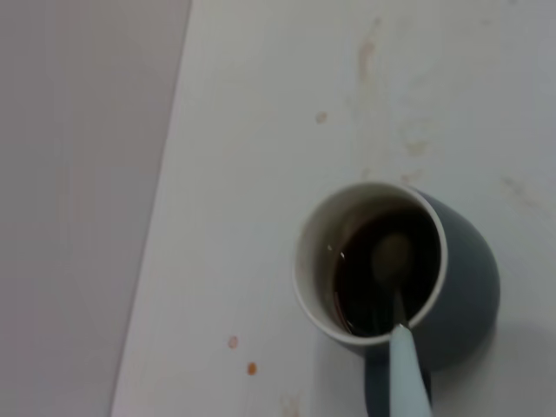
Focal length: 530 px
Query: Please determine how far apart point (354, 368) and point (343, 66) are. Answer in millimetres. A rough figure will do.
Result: around 222 millimeters
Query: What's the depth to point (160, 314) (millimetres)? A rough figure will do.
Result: around 434 millimeters
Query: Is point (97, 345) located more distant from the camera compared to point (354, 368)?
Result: yes
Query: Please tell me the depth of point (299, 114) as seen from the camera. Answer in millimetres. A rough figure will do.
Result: around 415 millimeters
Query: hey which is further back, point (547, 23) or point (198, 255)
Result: point (198, 255)
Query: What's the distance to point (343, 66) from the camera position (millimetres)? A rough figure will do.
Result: around 405 millimeters
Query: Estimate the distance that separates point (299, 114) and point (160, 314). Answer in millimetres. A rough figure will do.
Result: around 197 millimeters
